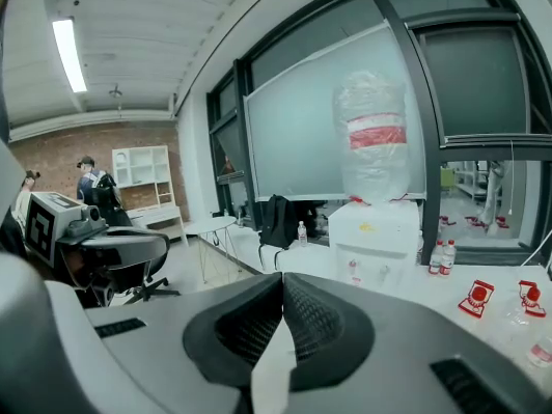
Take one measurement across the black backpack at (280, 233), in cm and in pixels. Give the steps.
Real span ≈ 37.1 cm
Edges: (262, 230), (296, 236)
Span in the image = √((296 − 262)² + (236 − 230)²) = 35 px
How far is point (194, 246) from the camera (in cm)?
279.3
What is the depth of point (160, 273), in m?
1.774
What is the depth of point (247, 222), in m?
2.339
